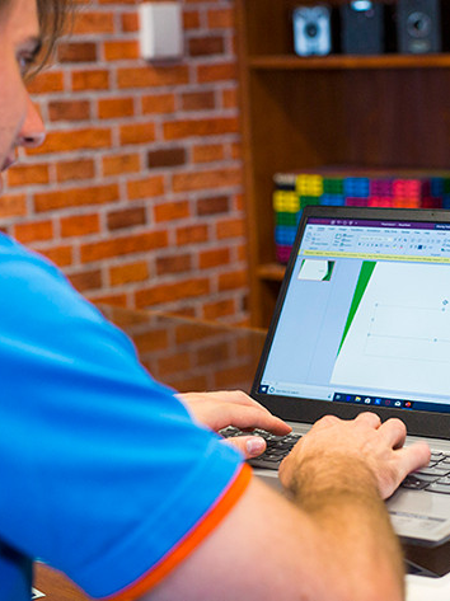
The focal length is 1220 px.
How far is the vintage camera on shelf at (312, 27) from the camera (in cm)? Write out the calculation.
Endpoints: (312, 5), (312, 56)
Physical span ≈ 13.8 cm
Span in pixels = 56 - 5 = 51 px
Depth = focal length × physical span / span in pixels = 1220 × 13.8 / 51 = 330.1 cm
